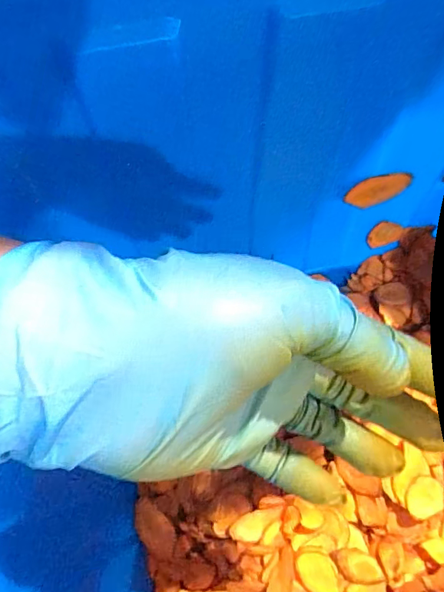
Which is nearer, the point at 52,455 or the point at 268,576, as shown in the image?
the point at 52,455

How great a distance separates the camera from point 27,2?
24.1 centimetres

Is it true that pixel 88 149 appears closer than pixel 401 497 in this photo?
Yes

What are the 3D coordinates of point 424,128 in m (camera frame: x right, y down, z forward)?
(0.178, -0.147, 0.384)

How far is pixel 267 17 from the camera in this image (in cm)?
26.6

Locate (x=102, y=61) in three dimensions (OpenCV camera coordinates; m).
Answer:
(-0.074, -0.146, 0.273)

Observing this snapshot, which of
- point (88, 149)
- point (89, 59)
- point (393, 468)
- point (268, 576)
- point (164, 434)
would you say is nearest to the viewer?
point (164, 434)

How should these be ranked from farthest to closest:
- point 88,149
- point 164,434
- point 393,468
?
1. point 88,149
2. point 393,468
3. point 164,434

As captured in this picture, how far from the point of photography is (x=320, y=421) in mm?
192

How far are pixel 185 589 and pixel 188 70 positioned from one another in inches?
18.76

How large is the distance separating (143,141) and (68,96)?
0.208 ft

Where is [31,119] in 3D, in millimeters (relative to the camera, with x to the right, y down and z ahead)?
(-129, -120, 298)

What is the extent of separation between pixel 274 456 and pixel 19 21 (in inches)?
10.52

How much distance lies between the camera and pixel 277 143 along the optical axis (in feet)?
1.241

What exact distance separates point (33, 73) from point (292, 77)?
174 millimetres

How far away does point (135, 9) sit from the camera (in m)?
0.250

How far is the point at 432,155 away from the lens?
0.425 metres

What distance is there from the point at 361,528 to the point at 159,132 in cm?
40.5

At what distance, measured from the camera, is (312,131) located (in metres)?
0.373

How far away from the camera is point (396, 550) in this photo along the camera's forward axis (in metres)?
0.413

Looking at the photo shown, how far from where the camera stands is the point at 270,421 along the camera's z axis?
0.164m

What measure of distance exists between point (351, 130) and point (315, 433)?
0.932 feet

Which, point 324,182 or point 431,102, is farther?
point 324,182
